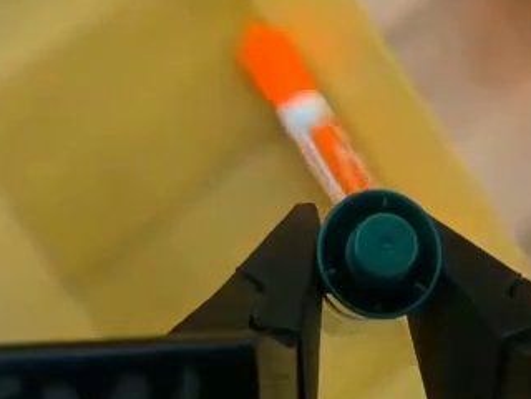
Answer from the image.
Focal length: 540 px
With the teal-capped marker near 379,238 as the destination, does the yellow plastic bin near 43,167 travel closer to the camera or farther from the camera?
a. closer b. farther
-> a. closer
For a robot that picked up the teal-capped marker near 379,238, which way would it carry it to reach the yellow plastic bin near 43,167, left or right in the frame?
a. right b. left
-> b. left
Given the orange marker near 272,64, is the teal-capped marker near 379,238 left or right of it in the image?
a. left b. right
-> b. right
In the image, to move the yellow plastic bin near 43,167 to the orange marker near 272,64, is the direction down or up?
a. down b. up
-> b. up
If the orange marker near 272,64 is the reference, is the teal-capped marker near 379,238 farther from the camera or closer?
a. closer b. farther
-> a. closer
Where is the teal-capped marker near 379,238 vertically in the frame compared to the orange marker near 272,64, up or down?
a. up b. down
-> b. down
